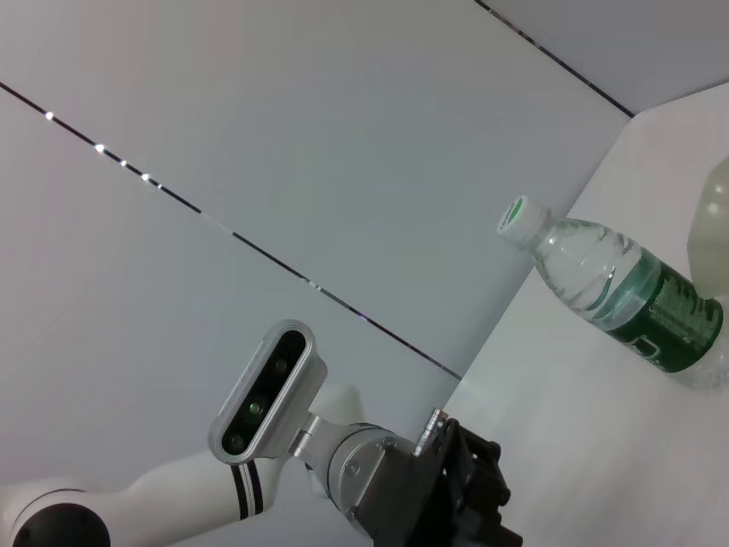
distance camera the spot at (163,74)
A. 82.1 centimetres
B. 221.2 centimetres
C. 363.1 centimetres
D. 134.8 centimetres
A
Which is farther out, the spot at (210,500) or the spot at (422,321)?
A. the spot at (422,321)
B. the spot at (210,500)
A
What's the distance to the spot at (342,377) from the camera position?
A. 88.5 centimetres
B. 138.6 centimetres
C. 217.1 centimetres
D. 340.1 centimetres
A
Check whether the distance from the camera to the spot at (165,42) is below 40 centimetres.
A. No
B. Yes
A
